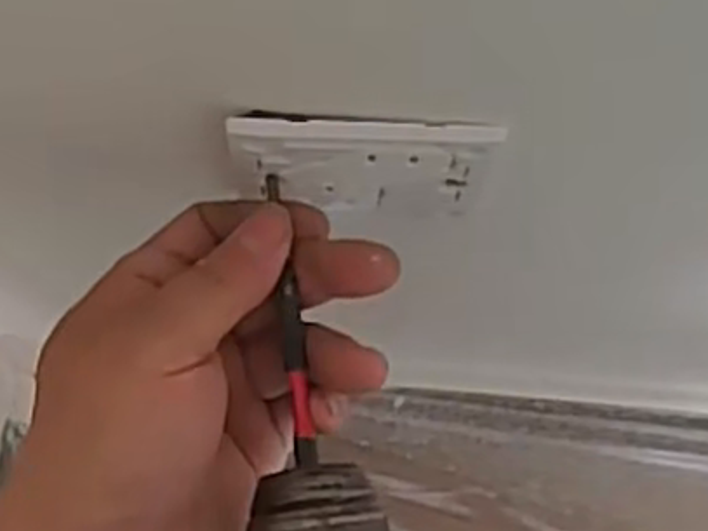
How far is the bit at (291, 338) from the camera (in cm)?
35.7
